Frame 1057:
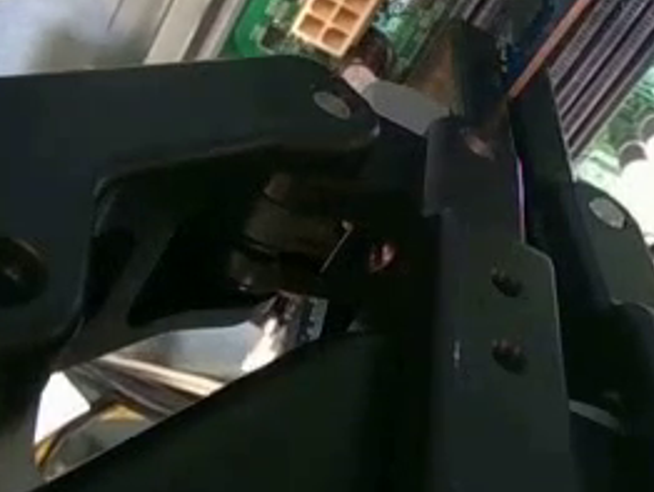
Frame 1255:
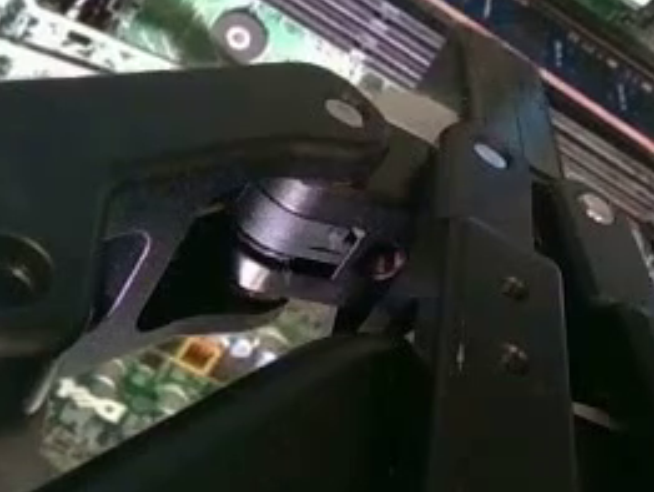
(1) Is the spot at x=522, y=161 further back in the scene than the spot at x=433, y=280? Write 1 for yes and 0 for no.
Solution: 1
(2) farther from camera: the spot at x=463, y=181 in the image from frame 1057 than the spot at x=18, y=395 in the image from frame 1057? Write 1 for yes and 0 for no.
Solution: 1
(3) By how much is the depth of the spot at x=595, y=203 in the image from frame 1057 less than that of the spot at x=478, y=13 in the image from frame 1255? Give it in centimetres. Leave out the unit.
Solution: 4
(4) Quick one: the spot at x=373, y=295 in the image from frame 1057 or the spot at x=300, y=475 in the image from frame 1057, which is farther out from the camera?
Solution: spot at x=373, y=295 in the image from frame 1057
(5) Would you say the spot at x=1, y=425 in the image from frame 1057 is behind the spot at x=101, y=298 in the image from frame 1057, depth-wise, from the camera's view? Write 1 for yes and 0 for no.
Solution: 0
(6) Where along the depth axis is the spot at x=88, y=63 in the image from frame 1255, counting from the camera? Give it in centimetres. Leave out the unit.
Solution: 21
